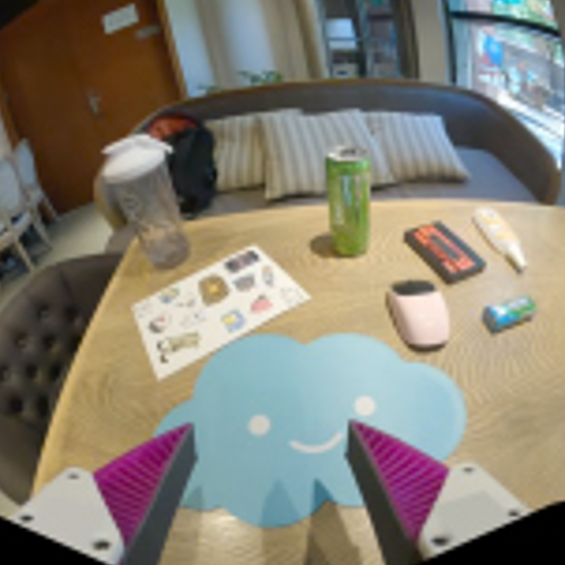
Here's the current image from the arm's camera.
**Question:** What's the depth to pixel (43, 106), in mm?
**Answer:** 2197 millimetres

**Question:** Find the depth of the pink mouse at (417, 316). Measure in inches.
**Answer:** 13.5 inches

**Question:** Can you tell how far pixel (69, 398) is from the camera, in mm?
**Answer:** 337 millimetres

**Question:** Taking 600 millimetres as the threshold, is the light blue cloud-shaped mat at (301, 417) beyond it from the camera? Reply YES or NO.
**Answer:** NO

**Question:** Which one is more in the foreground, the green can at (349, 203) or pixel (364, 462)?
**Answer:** pixel (364, 462)

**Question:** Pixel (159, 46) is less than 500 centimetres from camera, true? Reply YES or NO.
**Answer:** YES

